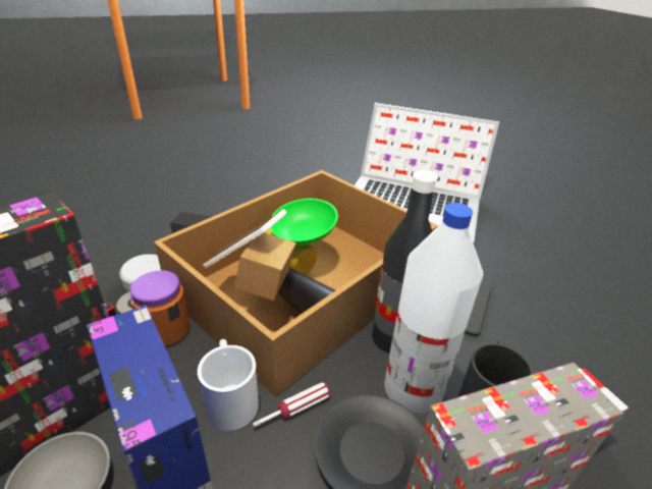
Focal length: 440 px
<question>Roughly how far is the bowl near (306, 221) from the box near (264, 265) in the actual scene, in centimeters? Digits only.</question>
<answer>23.1</answer>
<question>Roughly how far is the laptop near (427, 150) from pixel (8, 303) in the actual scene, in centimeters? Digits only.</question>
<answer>95.2</answer>
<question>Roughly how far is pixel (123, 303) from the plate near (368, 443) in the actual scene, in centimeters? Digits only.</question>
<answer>46.7</answer>
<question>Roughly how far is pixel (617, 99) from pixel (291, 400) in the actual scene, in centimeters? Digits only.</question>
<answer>205.7</answer>
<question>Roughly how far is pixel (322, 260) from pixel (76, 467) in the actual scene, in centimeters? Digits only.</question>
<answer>52.5</answer>
